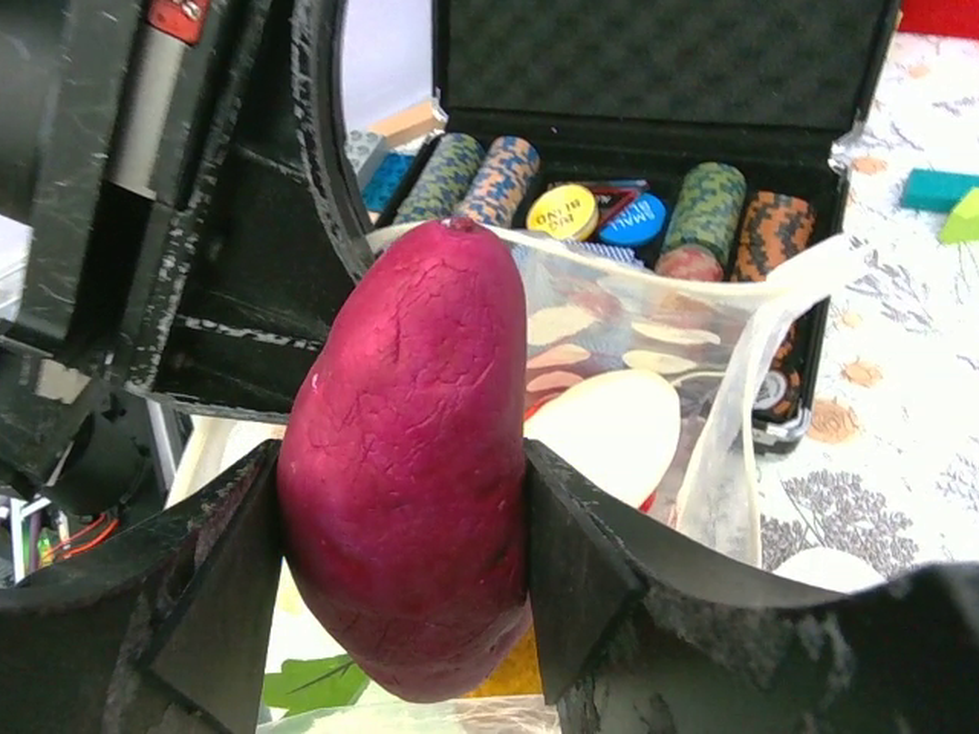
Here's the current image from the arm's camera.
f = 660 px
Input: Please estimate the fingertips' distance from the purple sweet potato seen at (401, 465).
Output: 4.4 centimeters
